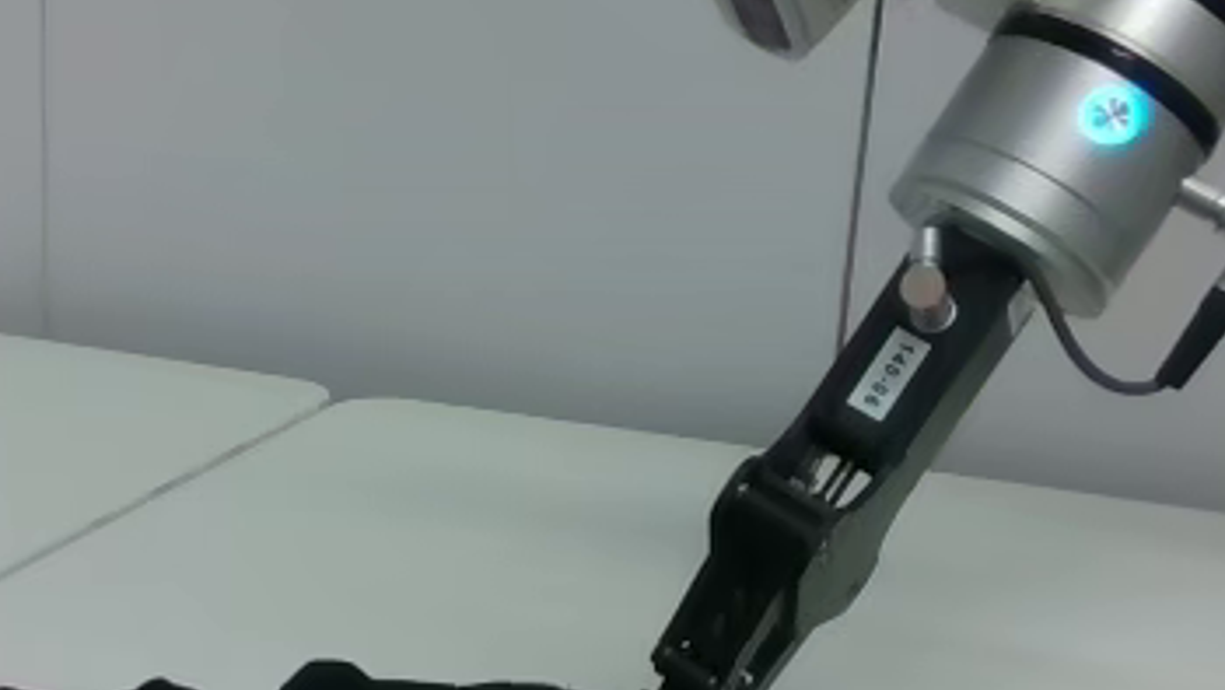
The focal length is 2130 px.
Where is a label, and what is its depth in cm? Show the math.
Position in the image: (897, 359)
Endpoints: (866, 411), (914, 339)
Apparent span = sqrt((914 - 866)**2 + (411 - 339)**2) = 87 px
True span ~ 2.0 cm
Depth = focal length * true span / apparent span = 2130 * 2.0 / 87 = 49.0 cm
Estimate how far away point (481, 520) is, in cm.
75.8
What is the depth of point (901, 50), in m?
0.816
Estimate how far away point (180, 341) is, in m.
0.971
